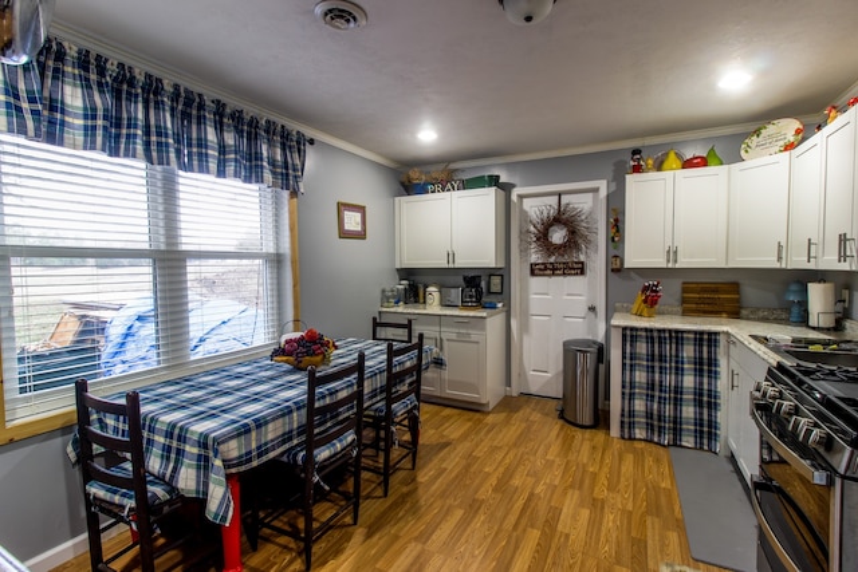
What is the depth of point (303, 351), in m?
2.391
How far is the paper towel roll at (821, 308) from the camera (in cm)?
270.7
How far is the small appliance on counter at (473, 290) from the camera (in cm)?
410.9
